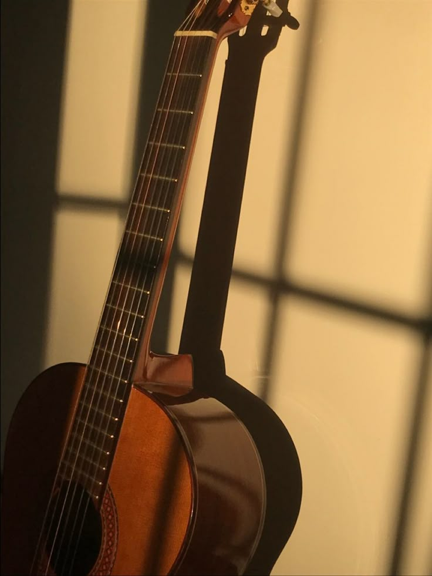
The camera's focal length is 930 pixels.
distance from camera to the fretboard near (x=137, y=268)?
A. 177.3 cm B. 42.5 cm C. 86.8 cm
C.
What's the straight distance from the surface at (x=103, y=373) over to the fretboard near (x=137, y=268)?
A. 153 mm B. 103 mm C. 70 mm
B.
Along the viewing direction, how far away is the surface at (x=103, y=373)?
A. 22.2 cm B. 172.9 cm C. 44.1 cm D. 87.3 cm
D.
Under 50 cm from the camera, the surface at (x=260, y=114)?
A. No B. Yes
A.
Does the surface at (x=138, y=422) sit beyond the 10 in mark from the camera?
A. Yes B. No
A.
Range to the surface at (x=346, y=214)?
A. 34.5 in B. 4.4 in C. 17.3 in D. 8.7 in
A.
